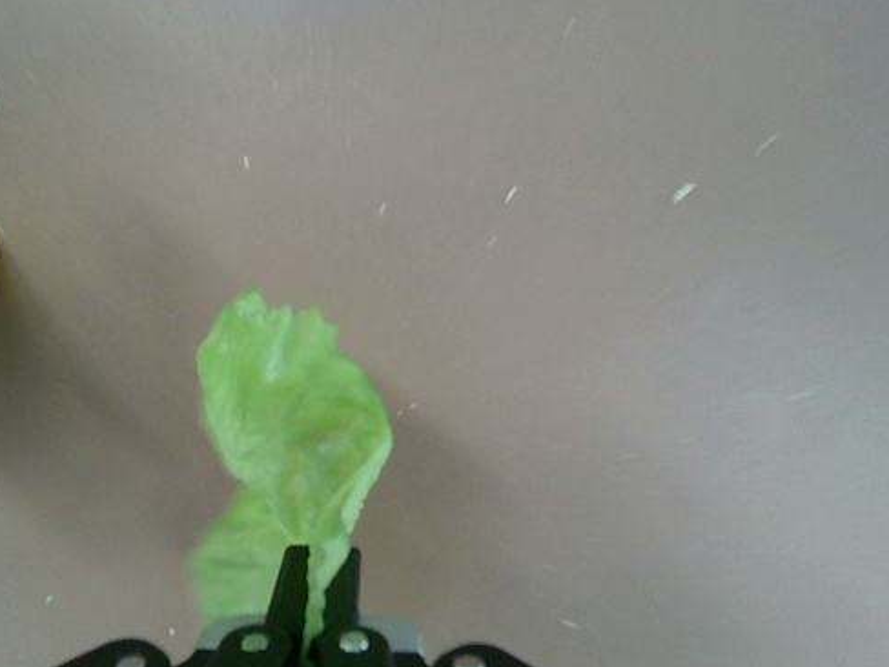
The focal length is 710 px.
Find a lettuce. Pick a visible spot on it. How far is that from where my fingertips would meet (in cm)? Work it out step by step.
Where the fingertips would meet: pixel (326, 591), depth ≈ 16.4 cm
Lettuce: pixel (290, 441), depth ≈ 18.6 cm
Ahead = object depth - fingertip depth = 18.6 - 16.4 = 2.2 cm
Right of the fingertips ≈ -1.1 cm
Down from the fingertips ≈ -3.2 cm
Straight-line distance = √(ahead² + right² + down²) = √(2.2² + (-1.1)² + (-3.2)²) = 4.0 cm
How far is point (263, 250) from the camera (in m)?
0.222
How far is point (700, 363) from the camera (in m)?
0.224
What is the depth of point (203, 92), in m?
0.215
